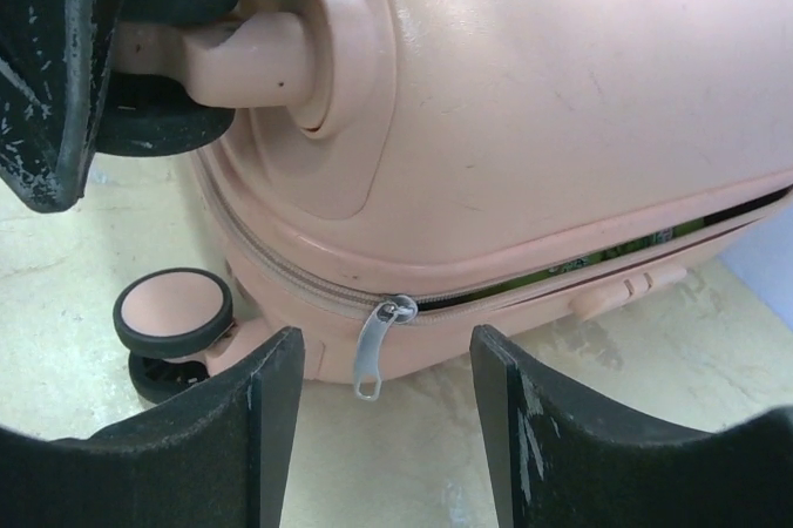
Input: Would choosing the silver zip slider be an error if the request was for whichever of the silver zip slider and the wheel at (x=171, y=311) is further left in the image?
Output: yes
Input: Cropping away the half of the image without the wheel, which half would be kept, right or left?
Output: left
